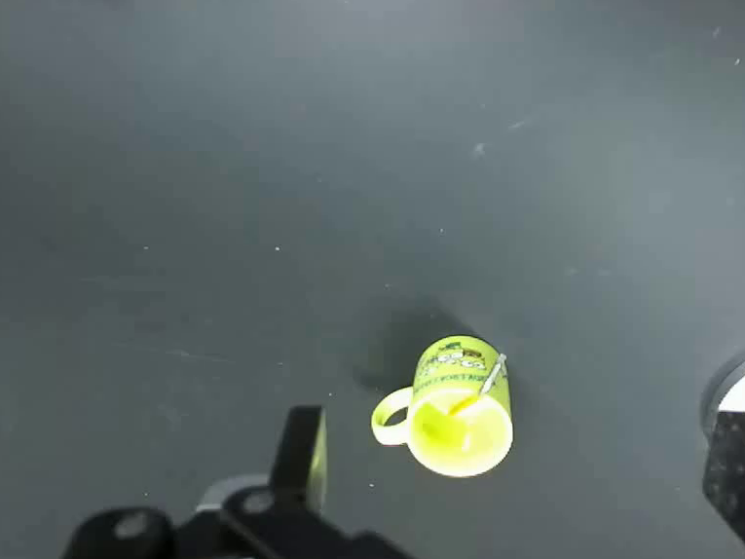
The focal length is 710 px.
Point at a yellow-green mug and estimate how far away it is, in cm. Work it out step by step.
Pixel: (459, 441)
Edge pixels: (414, 375), (505, 454)
Size in pixels = sqrt((505 - 414)**2 + (454 - 375)**2) = 121 px
Real size ~ 10.0 cm
Distance = focal length * real size / size in pixels = 710 * 10.0 / 121 = 58.7 cm
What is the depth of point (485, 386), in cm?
56.9
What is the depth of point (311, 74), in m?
0.556
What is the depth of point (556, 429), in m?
0.682
